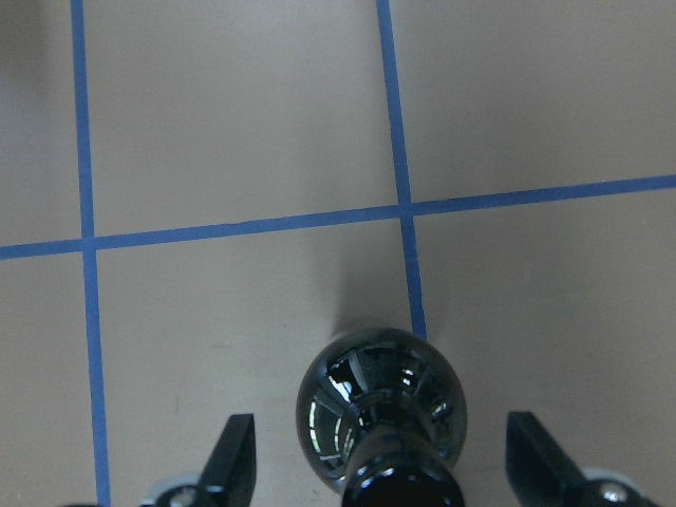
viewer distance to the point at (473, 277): 0.36 m
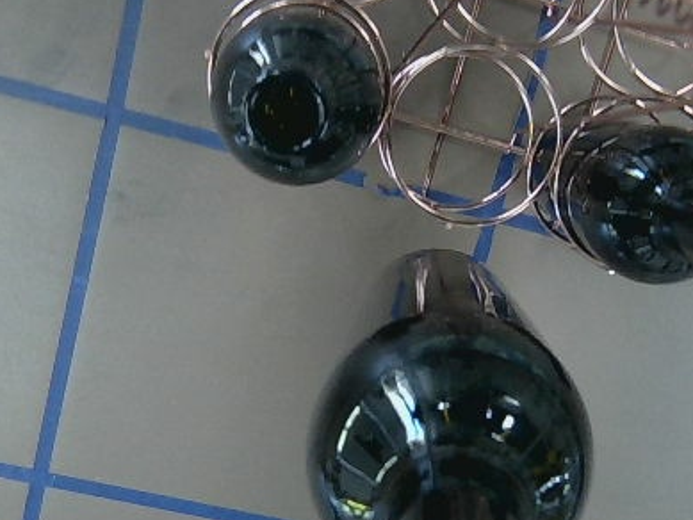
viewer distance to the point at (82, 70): 0.50 m
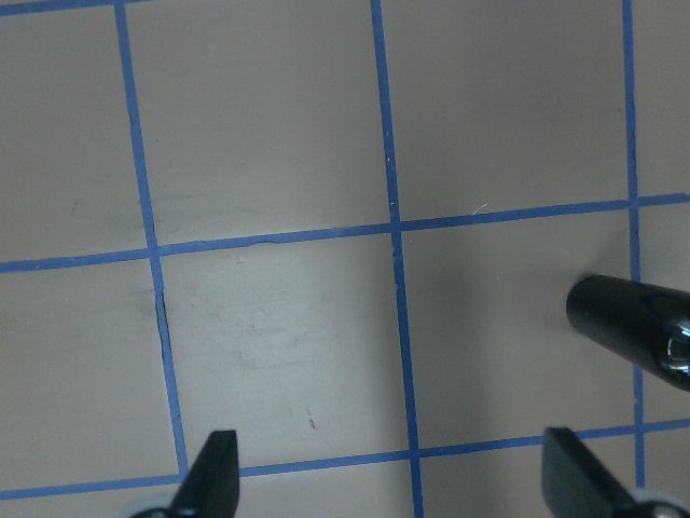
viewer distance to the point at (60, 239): 0.49 m
